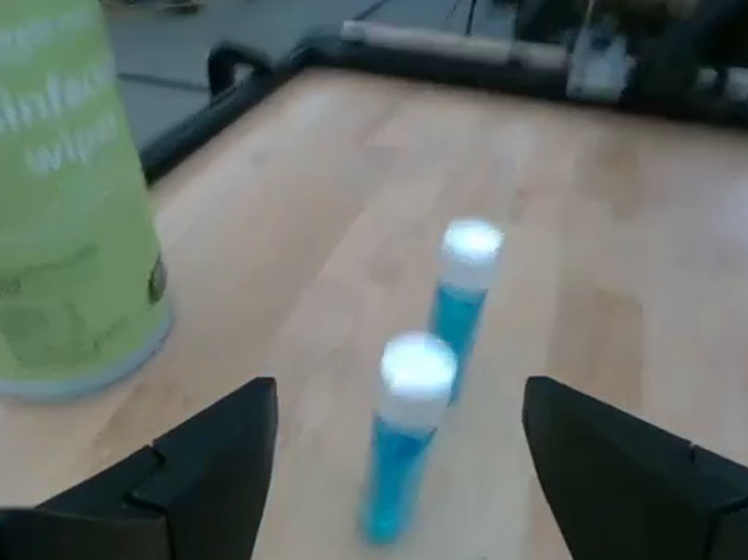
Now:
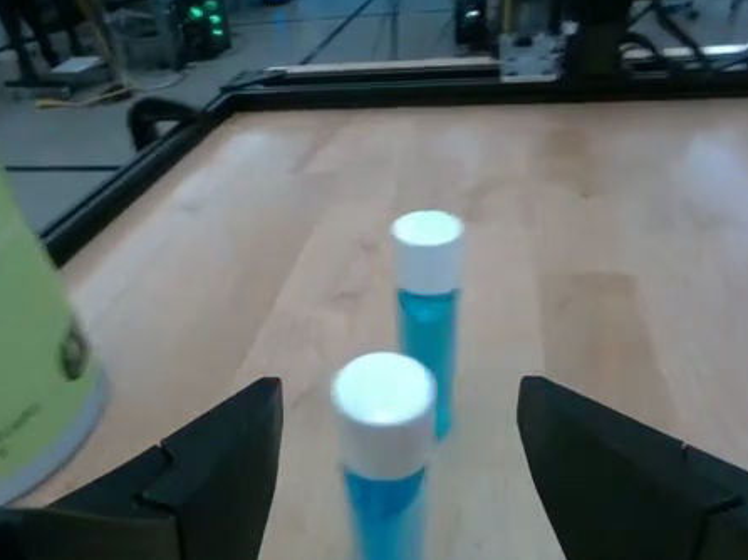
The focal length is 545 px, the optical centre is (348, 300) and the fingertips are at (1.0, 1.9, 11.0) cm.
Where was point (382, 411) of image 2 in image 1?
[412, 385]
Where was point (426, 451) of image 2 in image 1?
[438, 418]
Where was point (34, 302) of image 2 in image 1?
[135, 235]
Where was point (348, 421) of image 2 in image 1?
[385, 388]
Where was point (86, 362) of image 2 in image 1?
[164, 288]
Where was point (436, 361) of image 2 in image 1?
[460, 346]
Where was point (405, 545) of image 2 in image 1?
[409, 482]
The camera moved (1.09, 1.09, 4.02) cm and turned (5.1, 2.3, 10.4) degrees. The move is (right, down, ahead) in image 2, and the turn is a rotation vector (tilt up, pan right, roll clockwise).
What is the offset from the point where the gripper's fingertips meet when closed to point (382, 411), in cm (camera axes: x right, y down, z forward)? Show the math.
In image 1: (412, 385)
Lens distortion: small
Corrected for the turn = (412, 385) rotated by (-5.1, -2.3, -10.4) degrees = (410, 424)
Disparity in x = 410 - 382 = 28 px
Pixels from centre = 410 - 348 = 62 px
Depth = (focal length · move right - pixels from centre · move ahead) / disparity = (545 · 1.09 - 62 · 4.02) / 28 = (594.05 - 249.24) / 28 = 344.81 / 28 = 12.3 cm
Right of the camera = (x - centre x) · depth / focal length = (382 - 348) · 12.3 / 545 = 0.8 cm
Down from the camera = (y - centre y) · depth / focal length = (411 - 300) · 12.3 / 545 = 2.5 cm
Offset = (right, down, depth) - fingertips = (0.8, 2.5, 12.3) - (1.0, 1.9, 11.0) = (-0.2, 0.6, 1.3) cm
If I closed now, would that point be between the fingertips? maybe
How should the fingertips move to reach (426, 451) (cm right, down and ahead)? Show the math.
In image 1: (438, 418)
Lens distortion: small
Corrected for the turn = (438, 418) rotated by (-5.1, -2.3, -10.4) degrees = (442, 452)
Disparity in x = 442 - 426 = 16 px
Pixels from centre = 442 - 348 = 94 px
Depth = (focal length · move right - pixels from centre · move ahead) / disparity = (545 · 1.09 - 94 · 4.02) / 16 = (594.05 - 377.88) / 16 = 216.17 / 16 = 13.5 cm
Right of the camera = (x - centre x) · depth / focal length = (426 - 348) · 13.5 / 545 = 1.9 cm
Down from the camera = (y - centre y) · depth / focal length = (451 - 300) · 13.5 / 545 = 3.7 cm
Offset = (right, down, depth) - fingertips = (1.9, 3.7, 13.5) - (1.0, 1.9, 11.0) = (0.9, 1.8, 2.5) cm
If I closed now, would that point be between the fingertips? no
